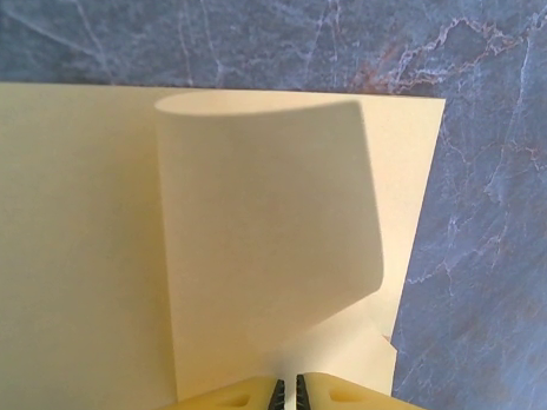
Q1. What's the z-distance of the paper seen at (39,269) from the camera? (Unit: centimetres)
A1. Around 5.5 cm.

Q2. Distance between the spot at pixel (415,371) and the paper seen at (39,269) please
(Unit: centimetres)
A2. Around 11.3 cm.

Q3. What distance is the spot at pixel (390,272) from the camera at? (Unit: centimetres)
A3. Around 10.4 cm.

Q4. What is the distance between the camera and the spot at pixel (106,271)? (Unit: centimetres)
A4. Around 6.0 cm.

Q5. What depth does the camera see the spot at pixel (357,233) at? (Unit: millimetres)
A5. Around 91 mm.

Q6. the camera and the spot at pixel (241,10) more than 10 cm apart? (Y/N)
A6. N.

